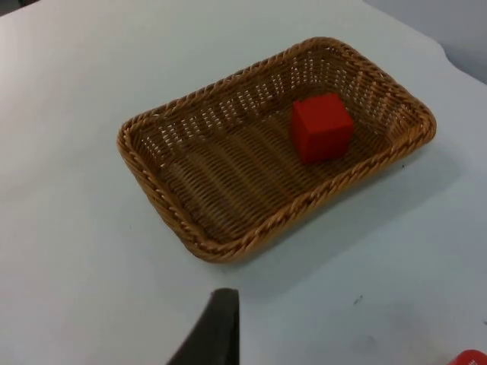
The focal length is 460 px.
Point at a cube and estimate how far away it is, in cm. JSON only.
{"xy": [323, 128], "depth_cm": 46.4}
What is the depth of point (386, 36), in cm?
66.7
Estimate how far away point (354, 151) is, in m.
0.521
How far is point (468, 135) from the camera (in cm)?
55.4
